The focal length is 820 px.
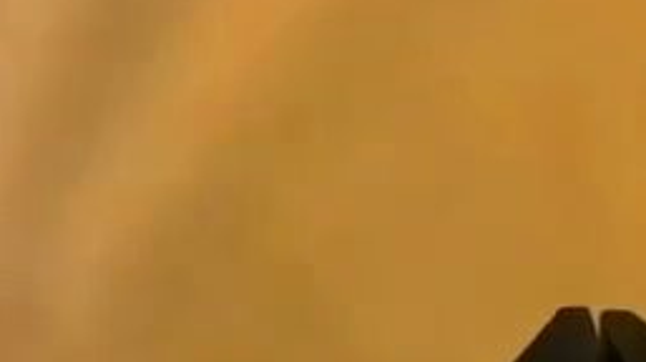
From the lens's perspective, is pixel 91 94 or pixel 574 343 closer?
pixel 574 343

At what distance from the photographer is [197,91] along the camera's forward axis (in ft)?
0.58

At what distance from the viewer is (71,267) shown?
0.19 m

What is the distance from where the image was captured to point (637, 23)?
6.02 inches

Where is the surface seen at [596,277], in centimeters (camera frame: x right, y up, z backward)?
(5.5, -2.0, -15.7)

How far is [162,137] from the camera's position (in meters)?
0.18

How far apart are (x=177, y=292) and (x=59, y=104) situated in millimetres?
46

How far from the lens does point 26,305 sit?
18.9 cm

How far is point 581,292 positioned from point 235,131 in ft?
0.26

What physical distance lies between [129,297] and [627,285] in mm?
103

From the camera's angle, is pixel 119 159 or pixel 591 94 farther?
pixel 119 159

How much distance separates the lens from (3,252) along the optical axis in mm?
190

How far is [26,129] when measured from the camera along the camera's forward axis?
0.19m

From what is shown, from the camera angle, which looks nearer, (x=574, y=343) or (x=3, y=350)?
(x=574, y=343)

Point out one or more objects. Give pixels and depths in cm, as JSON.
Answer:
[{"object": "strip", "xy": [468, 71], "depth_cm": 16.3}]

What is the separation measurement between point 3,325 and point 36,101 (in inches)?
1.88

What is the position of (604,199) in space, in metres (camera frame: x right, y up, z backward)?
(0.056, -0.004, -0.156)

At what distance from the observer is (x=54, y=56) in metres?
0.19
